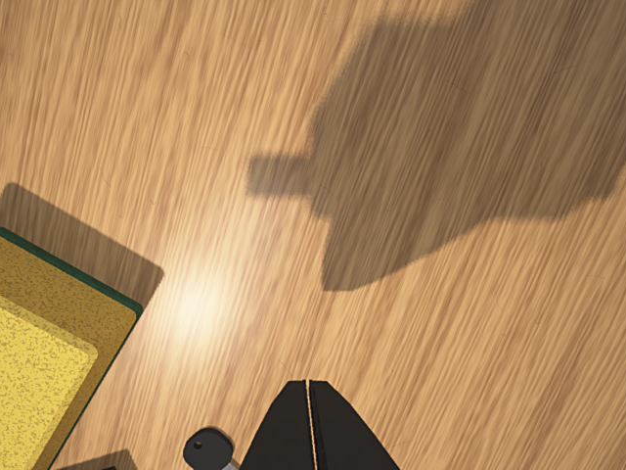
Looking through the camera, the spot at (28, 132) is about 11.6 centimetres away.
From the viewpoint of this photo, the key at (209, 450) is 14.5 centimetres away.
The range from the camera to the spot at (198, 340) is 13.8 centimetres.
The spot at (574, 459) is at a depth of 16.9 centimetres.
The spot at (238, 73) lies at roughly 12.1 centimetres from the camera.
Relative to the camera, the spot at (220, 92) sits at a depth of 12.2 centimetres.
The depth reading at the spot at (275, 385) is 14.5 centimetres.
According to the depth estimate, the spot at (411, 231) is 14.0 centimetres from the camera.
